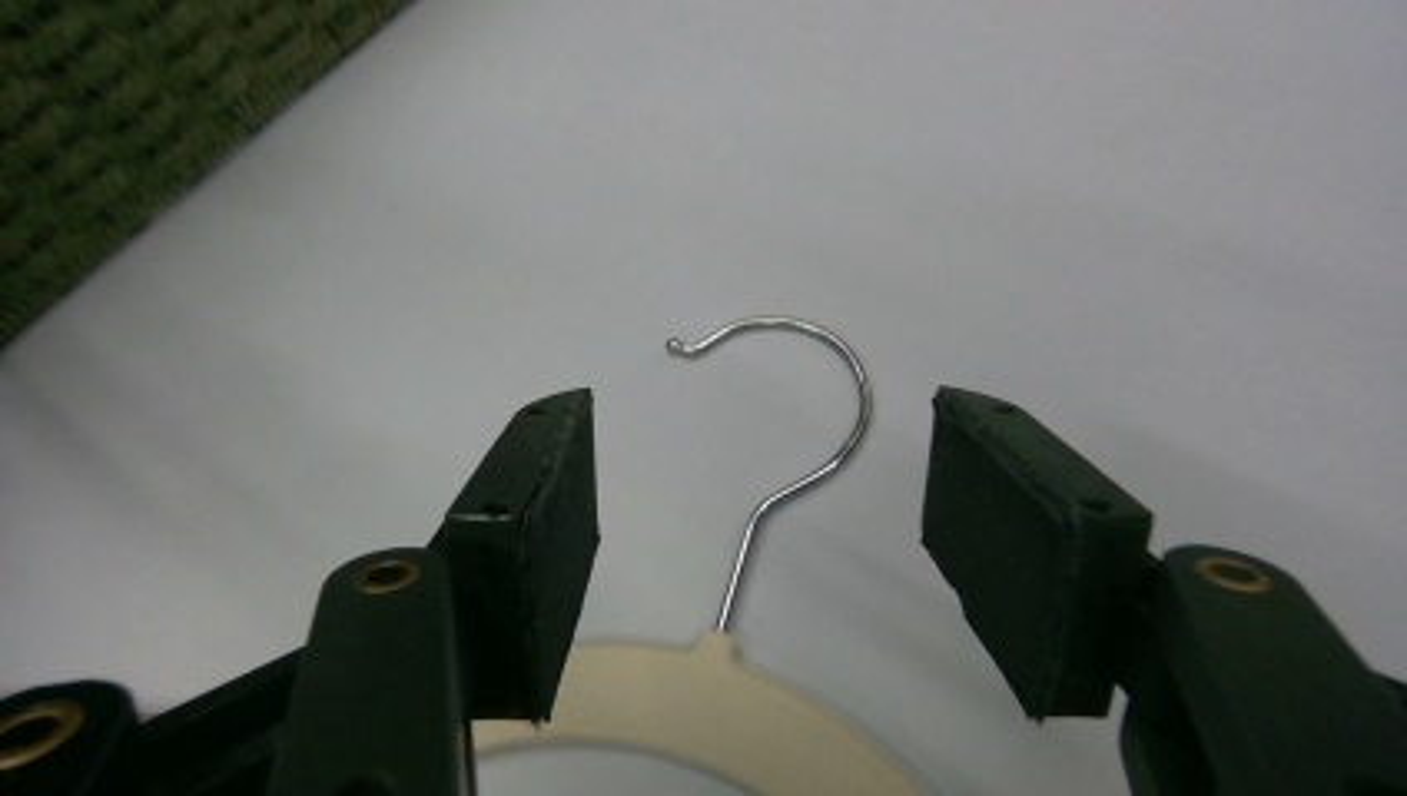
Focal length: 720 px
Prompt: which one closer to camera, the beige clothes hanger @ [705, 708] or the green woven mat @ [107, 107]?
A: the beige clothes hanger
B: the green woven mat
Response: A

